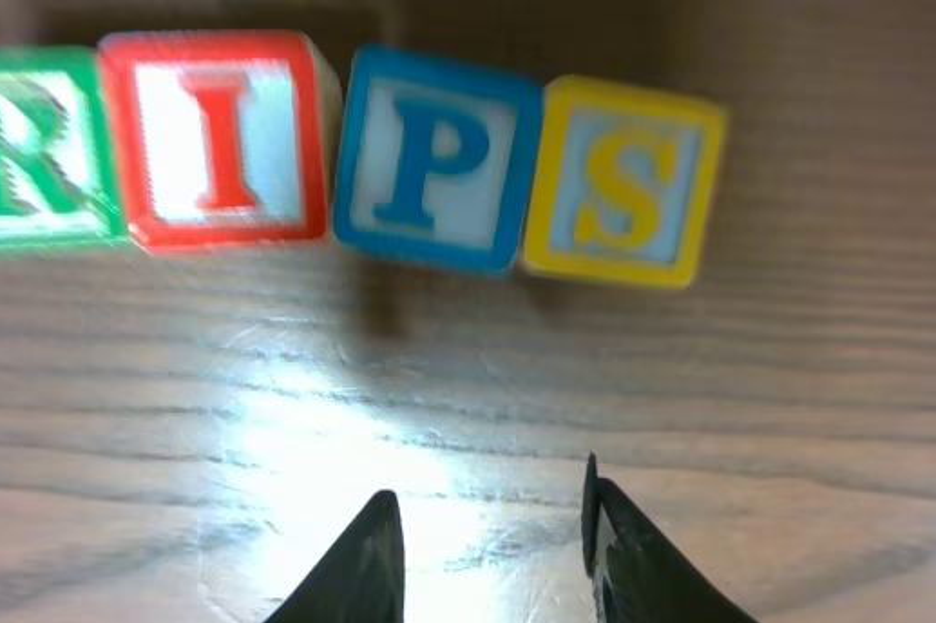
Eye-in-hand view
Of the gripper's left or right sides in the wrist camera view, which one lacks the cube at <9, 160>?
right
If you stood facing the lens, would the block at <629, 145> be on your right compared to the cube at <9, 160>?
no
